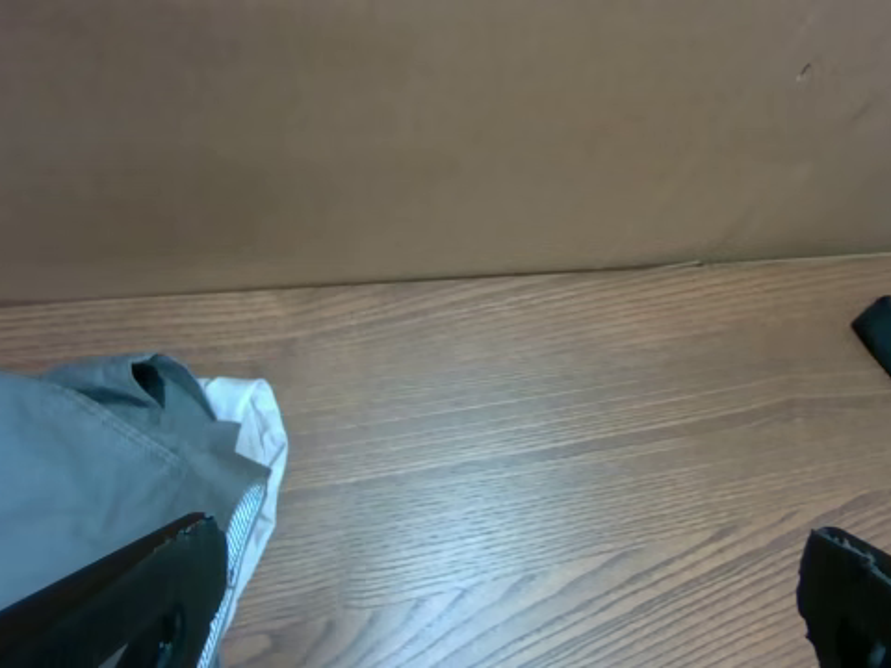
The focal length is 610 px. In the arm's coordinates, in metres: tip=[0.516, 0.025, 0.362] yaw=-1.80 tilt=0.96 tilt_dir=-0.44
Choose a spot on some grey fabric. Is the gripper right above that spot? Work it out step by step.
Grey fabric: at (82, 453)
Going straight down, the gripper lands at: (354, 620)
Gap right in the image ~ -0.159 m
Gap up in the image ~ 0.075 m
Image right, in the arm's axes = (cos(yaw), sin(yaw)) = (cos(-1.80), sin(-1.80)) = (-0.227, -0.974)
Image up, in the arm's axes = (-sin(yaw), cos(yaw)) = (0.974, -0.227)
Move = gap right * image right + gap up * image up = -0.159 * (-0.227, -0.974) + 0.075 * (0.974, -0.227) = (0.109, 0.138) m
New position = tip + move = (0.516, 0.025) + (0.109, 0.138) = (0.625, 0.163) m
Distance to move = sqrt(0.109**2 + 0.138**2) = 0.176 m
Lined up (within 0.02 m)? 0.176 >= 0.02, so no
